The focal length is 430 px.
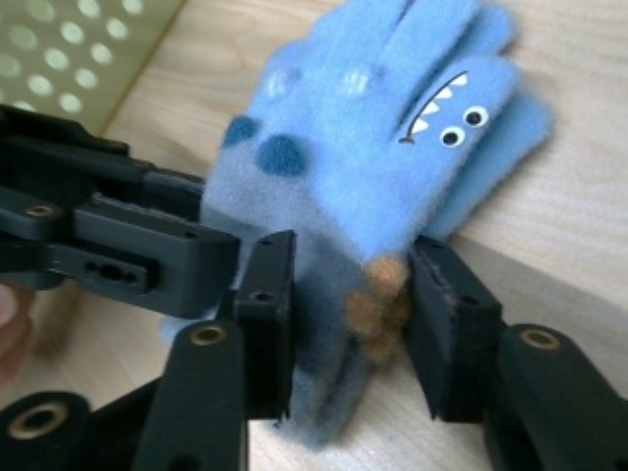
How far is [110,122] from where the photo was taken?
9.27 inches

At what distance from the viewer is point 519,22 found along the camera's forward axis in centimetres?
12.0

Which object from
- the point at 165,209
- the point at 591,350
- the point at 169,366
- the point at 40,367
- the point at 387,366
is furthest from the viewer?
the point at 40,367

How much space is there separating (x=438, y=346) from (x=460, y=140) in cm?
5.2

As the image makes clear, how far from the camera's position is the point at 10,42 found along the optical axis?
0.614 feet

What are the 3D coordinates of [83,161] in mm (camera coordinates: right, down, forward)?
(-78, -25, 142)

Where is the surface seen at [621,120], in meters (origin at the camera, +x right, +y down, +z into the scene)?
(0.070, -0.026, 0.098)

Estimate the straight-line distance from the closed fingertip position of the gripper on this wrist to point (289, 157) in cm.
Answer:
3.1

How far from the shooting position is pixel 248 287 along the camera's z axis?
7.3 cm

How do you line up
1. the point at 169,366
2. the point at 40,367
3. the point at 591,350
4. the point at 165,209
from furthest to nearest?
the point at 40,367 > the point at 165,209 > the point at 591,350 > the point at 169,366

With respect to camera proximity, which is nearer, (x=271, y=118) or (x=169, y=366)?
(x=169, y=366)

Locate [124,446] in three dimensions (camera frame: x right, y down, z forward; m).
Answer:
(-0.027, 0.030, 0.061)

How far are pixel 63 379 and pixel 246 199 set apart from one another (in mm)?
130

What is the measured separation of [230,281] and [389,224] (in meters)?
0.041

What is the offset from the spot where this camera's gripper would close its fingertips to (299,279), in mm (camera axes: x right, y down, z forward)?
(-10, 4, -10)

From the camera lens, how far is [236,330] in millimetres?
67

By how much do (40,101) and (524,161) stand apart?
0.714ft

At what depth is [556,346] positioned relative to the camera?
0.063m

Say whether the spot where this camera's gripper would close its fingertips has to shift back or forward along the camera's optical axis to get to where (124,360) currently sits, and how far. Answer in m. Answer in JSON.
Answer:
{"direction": "forward", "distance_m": 0.052}

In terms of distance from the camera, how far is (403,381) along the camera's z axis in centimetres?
10.5

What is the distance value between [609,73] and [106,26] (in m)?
0.217

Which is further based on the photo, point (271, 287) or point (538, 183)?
point (538, 183)

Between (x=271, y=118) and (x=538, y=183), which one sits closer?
(x=538, y=183)

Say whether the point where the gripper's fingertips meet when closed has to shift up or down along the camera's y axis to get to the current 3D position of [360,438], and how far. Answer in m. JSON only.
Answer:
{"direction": "down", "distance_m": 0.044}

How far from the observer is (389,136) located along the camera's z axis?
110 millimetres

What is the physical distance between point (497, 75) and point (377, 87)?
0.096 ft

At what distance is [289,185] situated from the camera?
11.9cm
